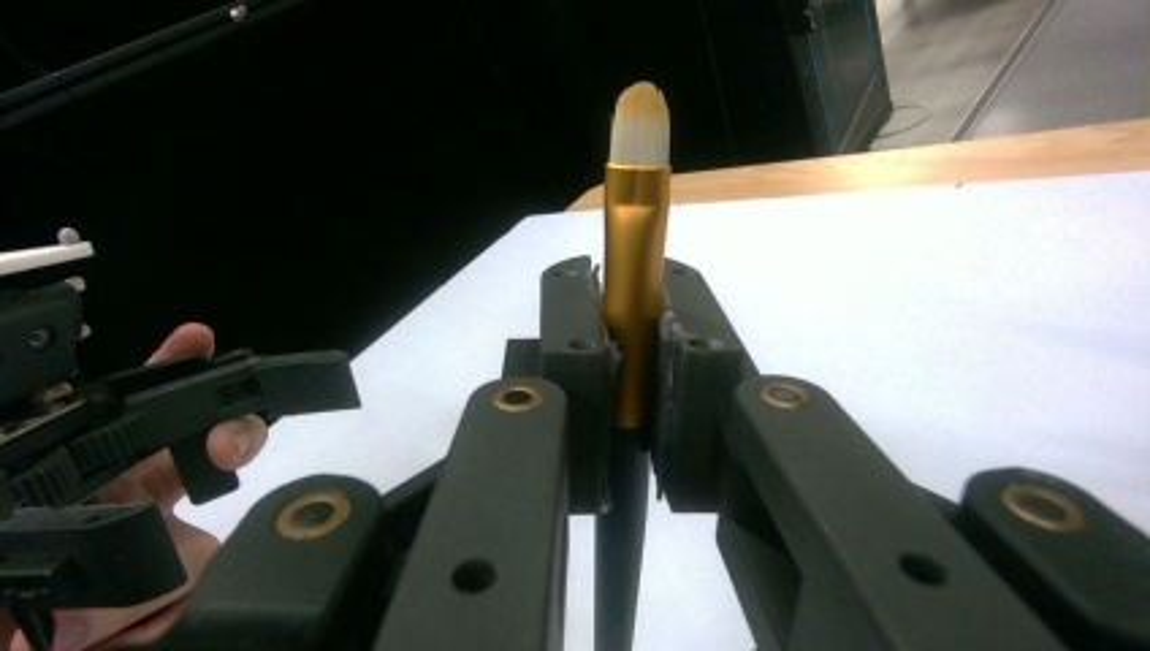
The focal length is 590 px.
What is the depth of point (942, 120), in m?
1.884
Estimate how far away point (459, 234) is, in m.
1.305
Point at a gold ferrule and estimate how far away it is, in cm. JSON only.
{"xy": [636, 188], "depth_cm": 9.3}
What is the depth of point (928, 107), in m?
2.006
